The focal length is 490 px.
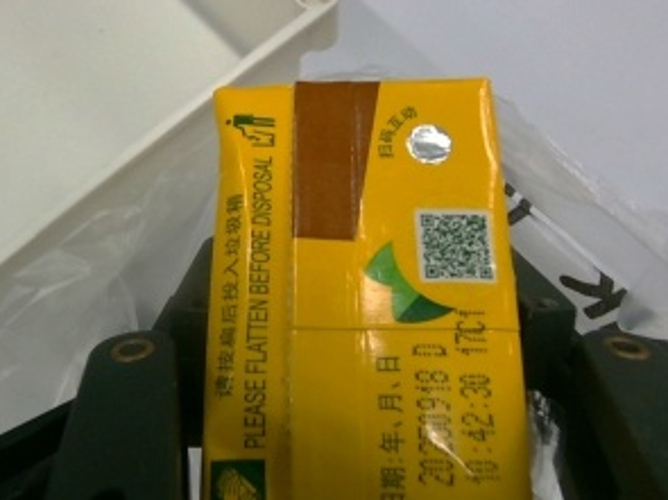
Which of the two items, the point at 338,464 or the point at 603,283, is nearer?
the point at 338,464

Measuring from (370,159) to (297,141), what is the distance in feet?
0.04

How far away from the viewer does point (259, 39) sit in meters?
0.27

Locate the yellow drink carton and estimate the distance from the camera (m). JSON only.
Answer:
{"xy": [370, 308], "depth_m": 0.073}

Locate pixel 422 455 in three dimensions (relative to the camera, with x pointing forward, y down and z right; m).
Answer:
(0.068, 0.028, 0.012)

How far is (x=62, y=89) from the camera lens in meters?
0.27

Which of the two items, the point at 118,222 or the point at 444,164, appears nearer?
the point at 444,164

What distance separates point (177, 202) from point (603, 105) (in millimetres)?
222

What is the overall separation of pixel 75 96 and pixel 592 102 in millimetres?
278

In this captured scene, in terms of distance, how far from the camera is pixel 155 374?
65mm

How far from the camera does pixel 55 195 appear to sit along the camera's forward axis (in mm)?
250

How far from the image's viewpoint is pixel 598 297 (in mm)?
206

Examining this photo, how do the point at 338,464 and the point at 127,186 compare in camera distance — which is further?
the point at 127,186

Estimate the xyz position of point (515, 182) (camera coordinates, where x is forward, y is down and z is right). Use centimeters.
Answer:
(22.6, -3.1, 8.2)

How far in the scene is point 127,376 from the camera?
0.07m

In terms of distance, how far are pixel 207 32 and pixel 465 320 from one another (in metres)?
0.26

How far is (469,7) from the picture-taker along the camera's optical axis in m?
0.28

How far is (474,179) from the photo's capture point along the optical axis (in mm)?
79
